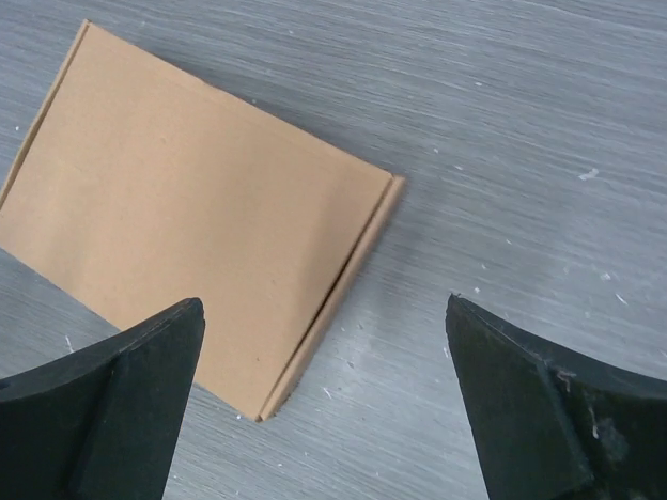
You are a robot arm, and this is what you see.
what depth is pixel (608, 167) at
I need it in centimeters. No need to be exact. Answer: 30
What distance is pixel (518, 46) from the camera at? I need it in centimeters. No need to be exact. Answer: 31
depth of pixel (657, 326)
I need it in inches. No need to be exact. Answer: 11
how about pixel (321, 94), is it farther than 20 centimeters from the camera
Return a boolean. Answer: True
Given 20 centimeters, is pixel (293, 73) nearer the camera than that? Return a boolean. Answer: False
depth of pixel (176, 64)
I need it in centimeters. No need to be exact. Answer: 36
